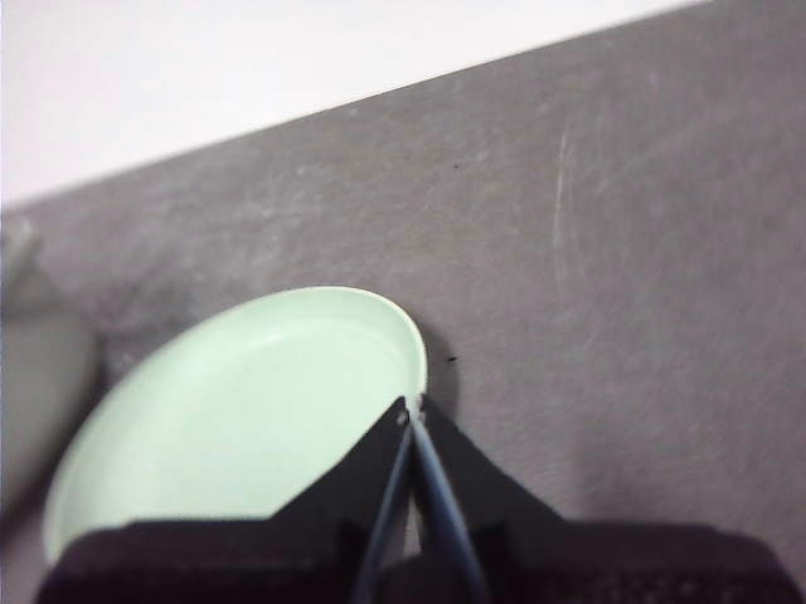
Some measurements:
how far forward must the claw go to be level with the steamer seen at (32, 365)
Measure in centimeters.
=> Estimated 16 centimeters.
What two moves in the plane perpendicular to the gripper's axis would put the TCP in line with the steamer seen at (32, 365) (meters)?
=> Shift 0.21 meters left and 0.07 meters down.
